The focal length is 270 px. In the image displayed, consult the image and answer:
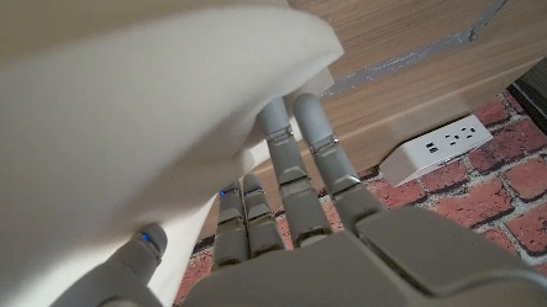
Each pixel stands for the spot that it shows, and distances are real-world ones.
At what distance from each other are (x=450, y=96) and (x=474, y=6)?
0.165 metres

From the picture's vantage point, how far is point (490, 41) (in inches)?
11.50

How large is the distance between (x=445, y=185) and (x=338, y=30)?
46.5cm

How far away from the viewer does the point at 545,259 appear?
1.664ft

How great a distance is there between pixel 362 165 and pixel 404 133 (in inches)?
2.87

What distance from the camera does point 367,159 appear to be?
0.447 meters

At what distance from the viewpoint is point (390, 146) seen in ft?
1.466

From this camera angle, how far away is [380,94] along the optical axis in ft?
0.902

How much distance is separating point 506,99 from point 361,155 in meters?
0.412

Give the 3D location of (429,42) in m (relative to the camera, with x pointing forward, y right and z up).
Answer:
(0.238, 0.112, 0.074)

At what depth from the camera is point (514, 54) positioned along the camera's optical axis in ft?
1.158

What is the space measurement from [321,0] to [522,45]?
29.3cm

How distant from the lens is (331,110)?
10.00 inches

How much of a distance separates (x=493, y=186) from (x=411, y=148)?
21.2 cm

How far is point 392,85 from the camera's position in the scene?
0.271m

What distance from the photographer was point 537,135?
616 millimetres

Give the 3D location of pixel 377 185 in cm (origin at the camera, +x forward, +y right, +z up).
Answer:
(51.8, 17.5, -5.5)

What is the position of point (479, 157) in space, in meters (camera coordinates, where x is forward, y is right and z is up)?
(0.578, 0.365, -0.011)
